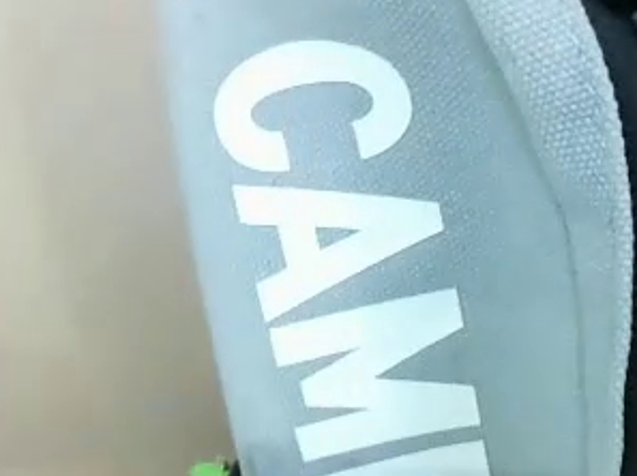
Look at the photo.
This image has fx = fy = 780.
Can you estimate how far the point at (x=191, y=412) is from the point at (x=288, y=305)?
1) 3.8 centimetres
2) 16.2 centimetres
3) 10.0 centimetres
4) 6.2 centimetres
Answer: 3) 10.0 centimetres
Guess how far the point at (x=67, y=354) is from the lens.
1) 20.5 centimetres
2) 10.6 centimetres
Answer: 1) 20.5 centimetres
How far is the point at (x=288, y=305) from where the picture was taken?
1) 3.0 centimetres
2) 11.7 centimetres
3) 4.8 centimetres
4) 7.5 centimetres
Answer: 2) 11.7 centimetres
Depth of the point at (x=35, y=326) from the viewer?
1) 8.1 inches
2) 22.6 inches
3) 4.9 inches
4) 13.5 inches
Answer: 1) 8.1 inches
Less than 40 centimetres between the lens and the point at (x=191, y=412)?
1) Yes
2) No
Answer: 1) Yes
